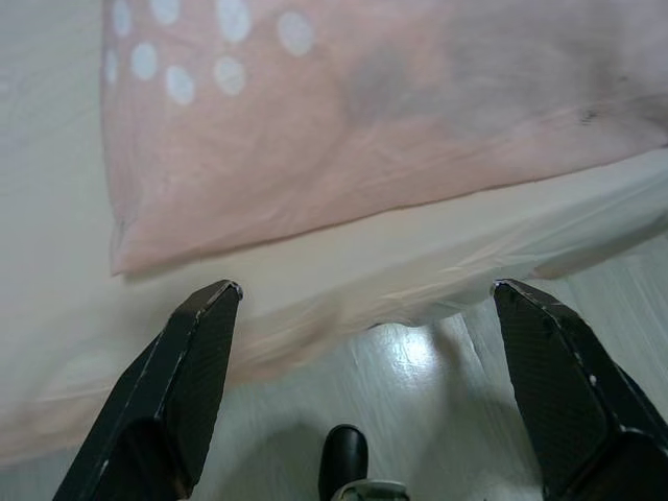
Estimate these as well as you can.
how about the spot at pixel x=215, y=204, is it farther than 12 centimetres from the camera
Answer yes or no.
Yes.
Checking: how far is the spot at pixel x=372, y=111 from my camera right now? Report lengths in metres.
Approximately 0.182 metres.
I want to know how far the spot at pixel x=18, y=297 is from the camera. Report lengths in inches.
Looks like 9.9 inches.
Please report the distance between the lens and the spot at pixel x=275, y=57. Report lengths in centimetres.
The spot at pixel x=275, y=57 sits about 16.4 centimetres away.
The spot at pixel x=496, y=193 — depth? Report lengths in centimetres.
About 24.7 centimetres from the camera.
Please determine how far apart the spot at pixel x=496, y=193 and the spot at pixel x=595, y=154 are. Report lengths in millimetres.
Around 56 millimetres.
